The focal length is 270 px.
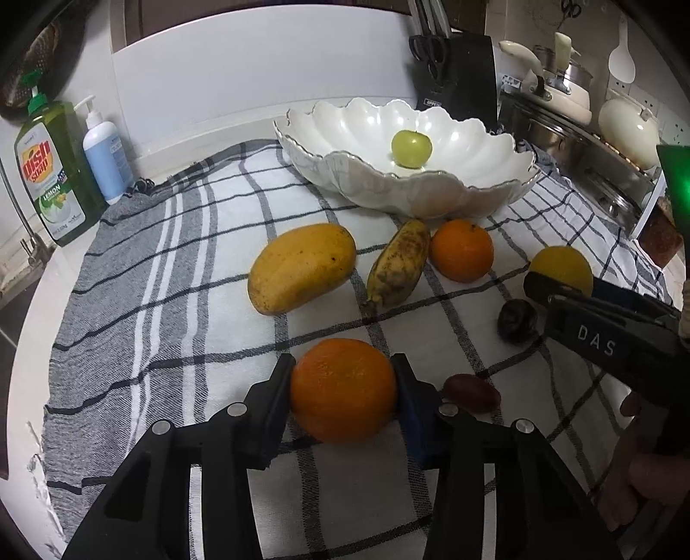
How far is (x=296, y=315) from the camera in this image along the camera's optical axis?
16.3 cm

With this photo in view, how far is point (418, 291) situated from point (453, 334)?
0.128 feet

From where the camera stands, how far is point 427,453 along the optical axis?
6.0 cm

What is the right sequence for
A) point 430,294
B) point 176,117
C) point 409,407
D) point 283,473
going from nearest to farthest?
point 409,407 → point 283,473 → point 430,294 → point 176,117

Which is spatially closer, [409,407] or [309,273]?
[409,407]

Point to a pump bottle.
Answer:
(106,157)

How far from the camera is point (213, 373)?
13.6cm

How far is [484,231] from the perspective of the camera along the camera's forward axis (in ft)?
0.545

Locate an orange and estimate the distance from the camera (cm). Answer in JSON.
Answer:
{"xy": [343, 390], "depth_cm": 9.0}

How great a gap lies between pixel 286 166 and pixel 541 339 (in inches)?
12.85

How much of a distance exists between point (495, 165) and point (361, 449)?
333 mm

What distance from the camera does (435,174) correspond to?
5.69 inches

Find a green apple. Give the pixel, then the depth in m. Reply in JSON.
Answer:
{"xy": [411, 149], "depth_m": 0.262}

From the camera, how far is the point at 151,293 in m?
0.173

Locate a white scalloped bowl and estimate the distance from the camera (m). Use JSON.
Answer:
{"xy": [431, 190], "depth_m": 0.158}

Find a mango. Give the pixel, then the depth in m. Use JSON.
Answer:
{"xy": [302, 267], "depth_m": 0.150}

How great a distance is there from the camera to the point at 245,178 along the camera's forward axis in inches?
11.35

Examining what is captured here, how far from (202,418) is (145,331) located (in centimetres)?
8.4

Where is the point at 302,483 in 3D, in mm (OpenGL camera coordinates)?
(-19, -91, -101)

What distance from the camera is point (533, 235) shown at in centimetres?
22.6

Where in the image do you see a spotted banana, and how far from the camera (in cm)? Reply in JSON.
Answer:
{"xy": [399, 263], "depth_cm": 15.8}

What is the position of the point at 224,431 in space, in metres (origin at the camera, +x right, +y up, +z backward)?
(-0.033, -0.039, -0.062)

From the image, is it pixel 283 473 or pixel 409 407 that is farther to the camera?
pixel 283 473
